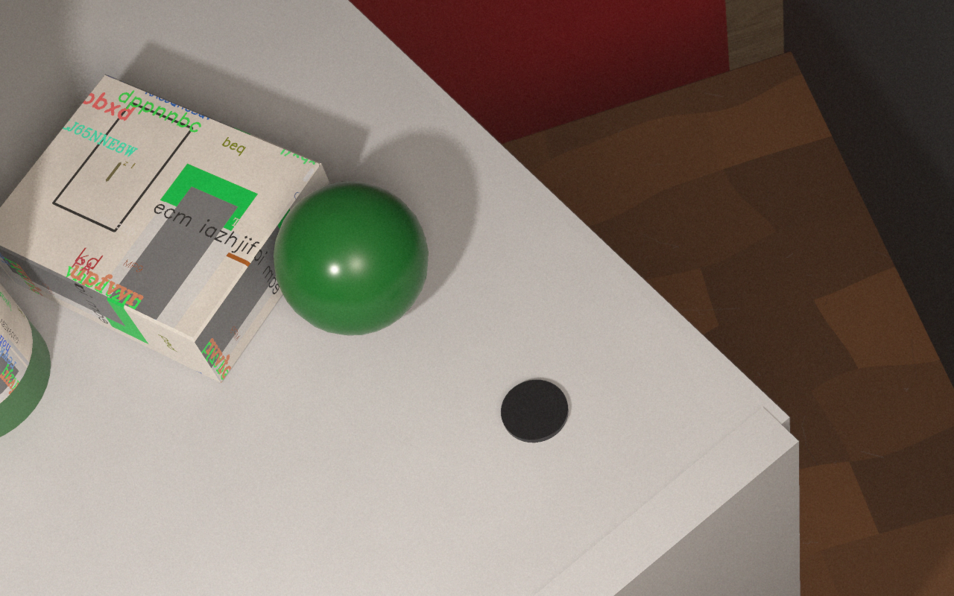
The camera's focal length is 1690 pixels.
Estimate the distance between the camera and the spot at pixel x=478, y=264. approximately 52.9 centimetres
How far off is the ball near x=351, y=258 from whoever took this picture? approximately 48.6 centimetres
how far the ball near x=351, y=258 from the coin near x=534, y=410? approximately 7.0 centimetres
